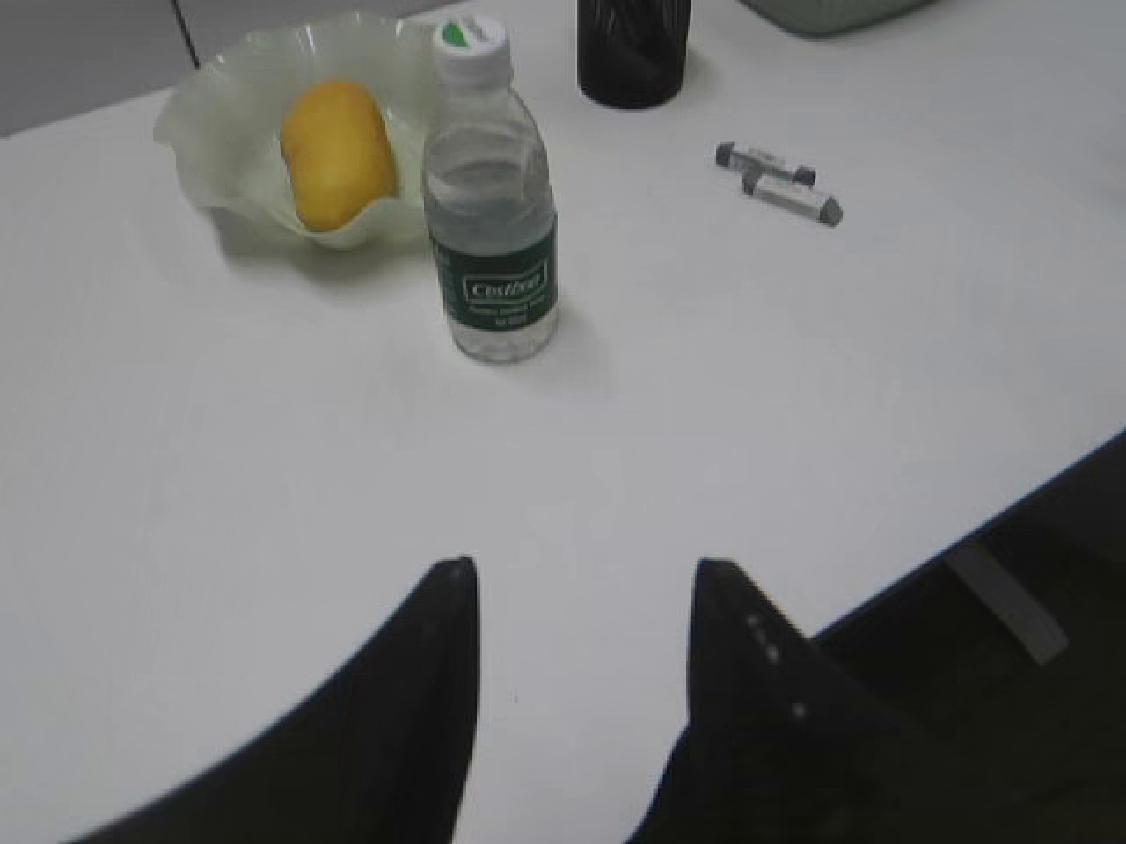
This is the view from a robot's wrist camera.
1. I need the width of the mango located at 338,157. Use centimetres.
6.0 cm
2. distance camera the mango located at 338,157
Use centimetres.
49.2 cm
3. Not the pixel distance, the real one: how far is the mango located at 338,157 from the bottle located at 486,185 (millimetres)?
154 mm
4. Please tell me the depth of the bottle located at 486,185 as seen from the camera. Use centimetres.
37.7 cm
